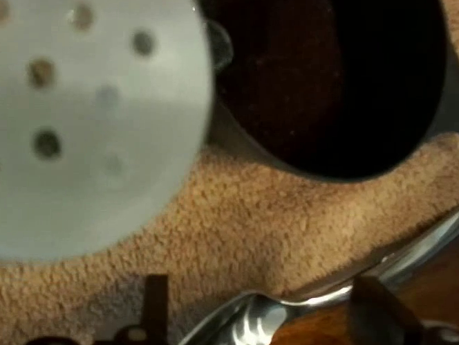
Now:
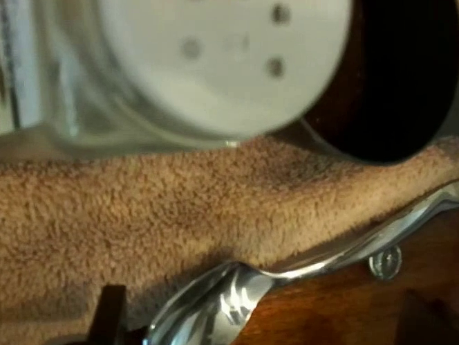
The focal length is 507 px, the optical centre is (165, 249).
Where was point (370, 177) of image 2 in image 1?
[362, 185]
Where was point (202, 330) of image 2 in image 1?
out of view
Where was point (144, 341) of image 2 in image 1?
out of view
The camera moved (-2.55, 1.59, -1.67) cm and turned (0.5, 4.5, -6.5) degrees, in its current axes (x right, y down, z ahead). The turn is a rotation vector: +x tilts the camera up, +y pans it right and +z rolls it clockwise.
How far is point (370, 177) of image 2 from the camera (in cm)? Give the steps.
Match in image 1: (362, 185)
Lens distortion: small
Without the rotation = (362, 185) rotated by (-0.5, -4.5, 6.5) degrees = (323, 211)
Disparity in x = 323 − 370 = -47 px
Pixels from centre = 323 − 165 = 158 px
Depth = (focal length × move right − pixels from centre × move ahead) ÷ disparity = (507 × (-2.55) − 158 × (-1.67)) ÷ (-47) = (-1292.85 − (-263.86)) ÷ (-47) = -1028.99 ÷ (-47) = 21.9 cm
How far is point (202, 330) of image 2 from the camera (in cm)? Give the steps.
Match in image 1: out of view, so can't triangulate
Estimated depth ≈ 19.0 cm
